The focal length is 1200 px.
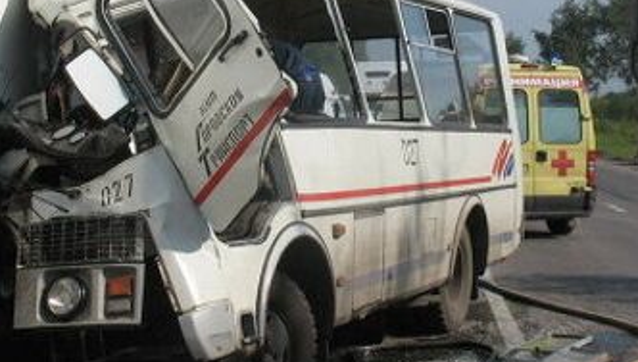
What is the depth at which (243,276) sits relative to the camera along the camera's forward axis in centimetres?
566

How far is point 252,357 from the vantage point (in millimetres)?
6109

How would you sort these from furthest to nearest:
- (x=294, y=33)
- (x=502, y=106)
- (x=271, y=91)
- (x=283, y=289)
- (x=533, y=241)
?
(x=533, y=241) → (x=502, y=106) → (x=294, y=33) → (x=283, y=289) → (x=271, y=91)

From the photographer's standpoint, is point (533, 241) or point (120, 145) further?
point (533, 241)

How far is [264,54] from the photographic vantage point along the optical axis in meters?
5.30

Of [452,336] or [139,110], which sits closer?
[139,110]

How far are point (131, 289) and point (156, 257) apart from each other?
8.3 inches

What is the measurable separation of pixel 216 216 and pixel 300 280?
4.49 feet

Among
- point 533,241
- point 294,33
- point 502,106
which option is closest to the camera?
point 294,33

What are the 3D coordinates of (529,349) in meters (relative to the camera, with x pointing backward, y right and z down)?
(-8.68, 1.51, 1.20)

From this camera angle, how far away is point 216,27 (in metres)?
5.44

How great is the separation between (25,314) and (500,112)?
20.9 ft

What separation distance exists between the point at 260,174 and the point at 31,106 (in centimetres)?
111

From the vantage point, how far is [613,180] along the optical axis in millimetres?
36160

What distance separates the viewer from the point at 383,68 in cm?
821

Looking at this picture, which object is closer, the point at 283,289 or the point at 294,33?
the point at 283,289

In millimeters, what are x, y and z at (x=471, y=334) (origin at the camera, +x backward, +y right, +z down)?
(-9562, 1207, 1205)

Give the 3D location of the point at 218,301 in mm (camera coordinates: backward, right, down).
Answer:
(-5416, -453, 537)

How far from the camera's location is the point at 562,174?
1731 cm

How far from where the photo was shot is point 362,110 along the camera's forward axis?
7.58 meters

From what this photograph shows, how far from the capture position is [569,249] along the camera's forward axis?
15976mm

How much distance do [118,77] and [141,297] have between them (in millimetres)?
1028

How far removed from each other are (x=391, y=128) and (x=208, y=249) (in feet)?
8.84
